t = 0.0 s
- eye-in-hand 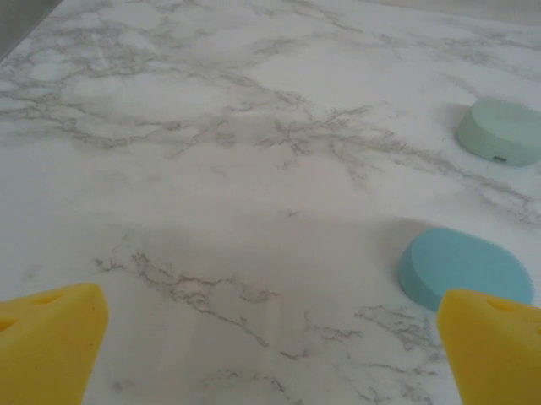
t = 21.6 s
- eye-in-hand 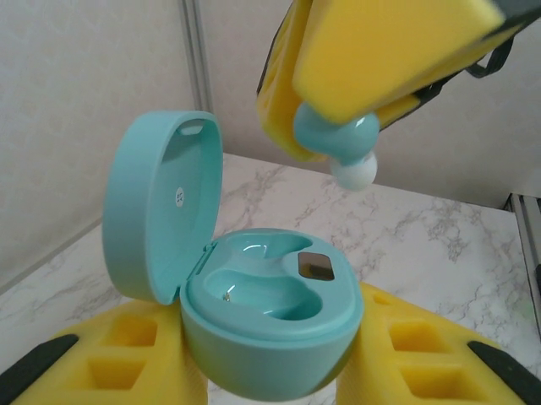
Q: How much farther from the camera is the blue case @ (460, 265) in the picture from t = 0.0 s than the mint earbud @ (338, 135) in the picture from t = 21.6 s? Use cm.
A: 8.9 centimeters
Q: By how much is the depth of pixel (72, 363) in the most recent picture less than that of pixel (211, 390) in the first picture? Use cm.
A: 9.2 centimeters
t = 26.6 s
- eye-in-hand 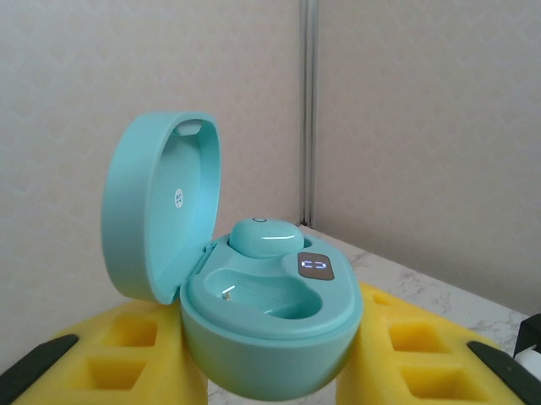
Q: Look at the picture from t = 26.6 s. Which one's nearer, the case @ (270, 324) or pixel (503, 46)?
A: the case @ (270, 324)
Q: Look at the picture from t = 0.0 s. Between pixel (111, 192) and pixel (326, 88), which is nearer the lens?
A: pixel (111, 192)
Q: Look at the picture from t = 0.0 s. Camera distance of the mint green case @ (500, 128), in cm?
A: 21.7 centimeters
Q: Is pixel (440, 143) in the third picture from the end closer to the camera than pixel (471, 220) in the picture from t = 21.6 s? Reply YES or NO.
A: YES
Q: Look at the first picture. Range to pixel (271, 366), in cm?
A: 15.2 centimeters
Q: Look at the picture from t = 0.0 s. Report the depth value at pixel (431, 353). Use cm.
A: 15.9 centimeters
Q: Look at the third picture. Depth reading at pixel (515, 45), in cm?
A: 59.3 centimeters
